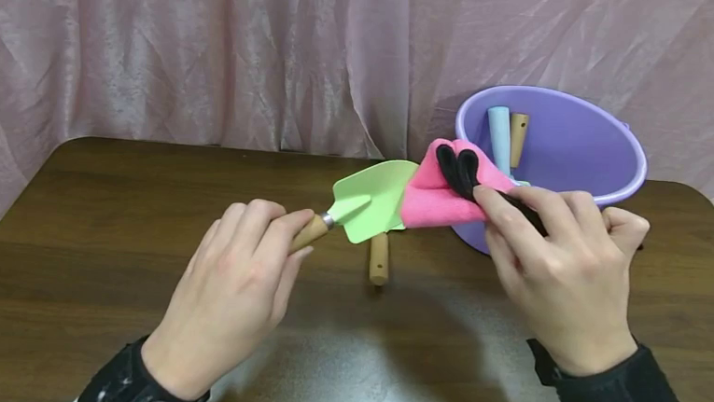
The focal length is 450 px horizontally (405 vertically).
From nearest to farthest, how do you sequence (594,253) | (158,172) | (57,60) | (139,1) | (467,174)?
(594,253), (467,174), (139,1), (57,60), (158,172)

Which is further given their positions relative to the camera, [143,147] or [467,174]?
[143,147]

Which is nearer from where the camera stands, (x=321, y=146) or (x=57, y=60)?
(x=57, y=60)

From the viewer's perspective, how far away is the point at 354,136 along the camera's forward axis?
67.3 centimetres

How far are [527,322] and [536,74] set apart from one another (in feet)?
1.203

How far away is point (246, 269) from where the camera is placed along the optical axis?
318 millimetres

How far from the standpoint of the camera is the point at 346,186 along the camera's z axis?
0.392m

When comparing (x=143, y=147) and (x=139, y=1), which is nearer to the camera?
(x=139, y=1)

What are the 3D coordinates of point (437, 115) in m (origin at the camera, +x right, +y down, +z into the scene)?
(0.113, -0.132, 0.619)

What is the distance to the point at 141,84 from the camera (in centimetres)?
58.6

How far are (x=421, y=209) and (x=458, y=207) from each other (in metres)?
0.031

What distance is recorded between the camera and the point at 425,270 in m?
0.587

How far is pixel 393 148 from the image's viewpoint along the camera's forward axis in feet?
2.232

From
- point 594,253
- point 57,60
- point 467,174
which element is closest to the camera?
point 594,253

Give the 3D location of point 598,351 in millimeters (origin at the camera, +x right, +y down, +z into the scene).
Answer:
(162, 110, 325)

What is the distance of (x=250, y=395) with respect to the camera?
47.9 cm

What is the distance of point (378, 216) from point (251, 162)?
34.5cm

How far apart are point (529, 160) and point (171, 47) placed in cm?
51.4

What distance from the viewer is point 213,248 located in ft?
1.101

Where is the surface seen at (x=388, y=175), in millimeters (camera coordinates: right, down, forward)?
(29, -26, 408)

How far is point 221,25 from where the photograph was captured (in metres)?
0.524

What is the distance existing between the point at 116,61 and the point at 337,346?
45.2cm

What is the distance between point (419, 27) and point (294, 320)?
405 mm
